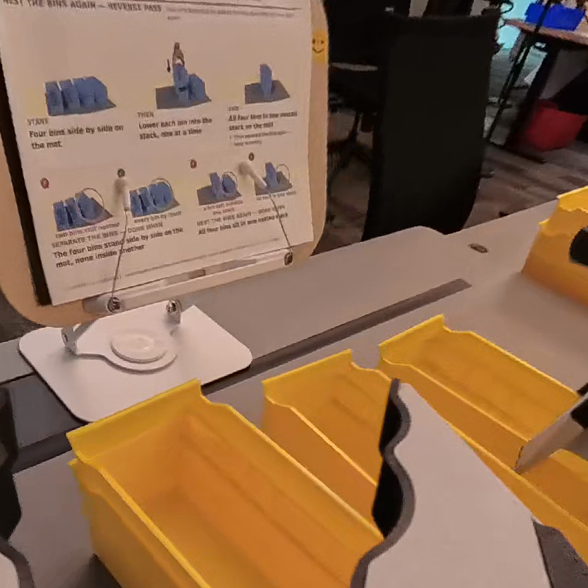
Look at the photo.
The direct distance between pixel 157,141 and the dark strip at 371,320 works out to 41.2 cm.
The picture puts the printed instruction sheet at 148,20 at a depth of 43.9 cm.
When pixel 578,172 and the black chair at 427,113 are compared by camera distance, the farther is pixel 578,172.
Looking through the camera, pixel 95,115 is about 41.5 cm away.
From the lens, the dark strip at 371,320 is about 77.7 cm away.
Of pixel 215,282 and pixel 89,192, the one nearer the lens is pixel 89,192.
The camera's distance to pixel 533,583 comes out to 7.6 cm.
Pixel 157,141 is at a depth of 45.5 cm.
